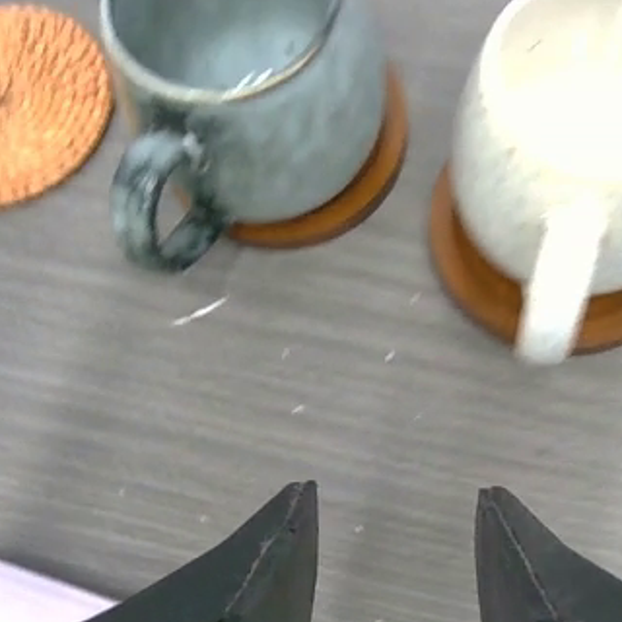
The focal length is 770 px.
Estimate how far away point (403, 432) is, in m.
0.302
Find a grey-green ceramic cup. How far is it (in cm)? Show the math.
Location: (241, 41)
Endpoints: (123, 105), (383, 90)
Size in pixels = √((383 - 123)² + (105 - 90)²) = 260 px
Real size ≈ 9.0 cm
Depth = focal length · real size / size in pixels = 770 · 9.0 / 260 = 26.7 cm
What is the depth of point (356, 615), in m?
0.285
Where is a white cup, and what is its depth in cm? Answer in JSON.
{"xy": [607, 82], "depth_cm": 25.3}
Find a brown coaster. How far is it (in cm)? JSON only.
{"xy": [2, 102], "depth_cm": 34.7}
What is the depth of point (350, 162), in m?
0.285
